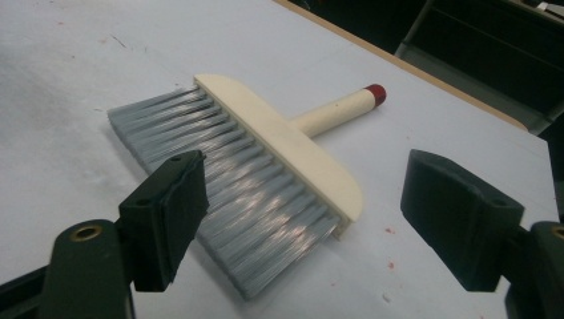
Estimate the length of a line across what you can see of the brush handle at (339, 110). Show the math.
True span: about 2.0 cm
Edge pixels: (335, 101), (344, 121)
Span in the image = sqrt((344 - 335)^2 + (121 - 101)^2) = 22 px
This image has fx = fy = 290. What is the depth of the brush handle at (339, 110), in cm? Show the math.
Depth = focal length * true span / span in the image = 290 * 2.0 / 22 = 26.4 cm
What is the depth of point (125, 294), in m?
0.048
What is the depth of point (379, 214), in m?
0.204
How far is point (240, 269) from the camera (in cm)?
13.8
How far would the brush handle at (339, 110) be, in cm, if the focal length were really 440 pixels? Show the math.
Depth = focal length * true span / span in the image = 440 * 2.0 / 22 = 40.0 cm
